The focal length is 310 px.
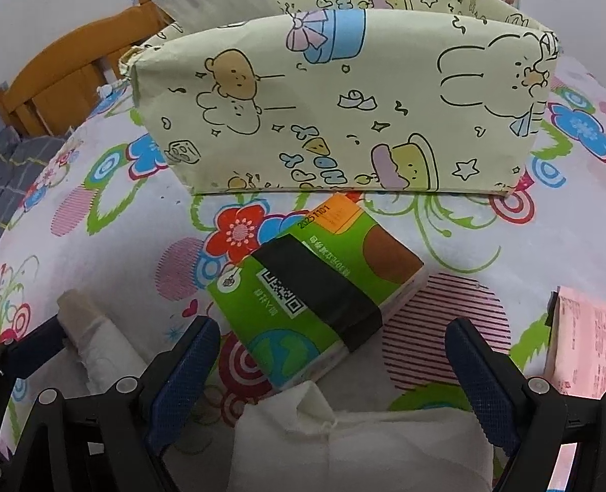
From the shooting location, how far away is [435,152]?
127mm

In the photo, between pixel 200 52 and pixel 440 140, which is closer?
pixel 200 52

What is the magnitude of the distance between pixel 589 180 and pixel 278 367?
8.94 inches

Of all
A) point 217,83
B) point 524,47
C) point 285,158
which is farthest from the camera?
point 285,158

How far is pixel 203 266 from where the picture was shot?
0.519 ft

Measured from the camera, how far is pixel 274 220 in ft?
0.546

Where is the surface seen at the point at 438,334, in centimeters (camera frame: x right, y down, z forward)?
(5.6, 3.8, 11.7)

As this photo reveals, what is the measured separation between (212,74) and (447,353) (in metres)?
0.143

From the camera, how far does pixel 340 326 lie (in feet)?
0.343

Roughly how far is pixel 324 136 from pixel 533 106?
9.6 centimetres

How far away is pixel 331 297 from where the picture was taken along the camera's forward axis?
0.360 feet

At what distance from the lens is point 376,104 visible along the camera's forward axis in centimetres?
11.3

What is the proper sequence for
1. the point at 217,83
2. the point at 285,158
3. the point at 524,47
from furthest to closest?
the point at 285,158 > the point at 217,83 > the point at 524,47

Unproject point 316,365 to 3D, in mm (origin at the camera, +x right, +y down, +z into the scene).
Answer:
(4, 41, 101)

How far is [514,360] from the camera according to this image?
0.102m

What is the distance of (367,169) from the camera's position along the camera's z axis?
0.145 m

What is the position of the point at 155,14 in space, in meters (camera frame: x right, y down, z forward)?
(-0.316, -0.463, 0.452)

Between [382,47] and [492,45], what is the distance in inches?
1.66

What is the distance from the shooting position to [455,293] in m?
0.125

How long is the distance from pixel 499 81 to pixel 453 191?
0.070 m

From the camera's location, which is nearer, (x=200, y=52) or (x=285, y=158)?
(x=200, y=52)

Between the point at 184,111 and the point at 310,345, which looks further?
the point at 184,111

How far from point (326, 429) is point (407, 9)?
0.266m
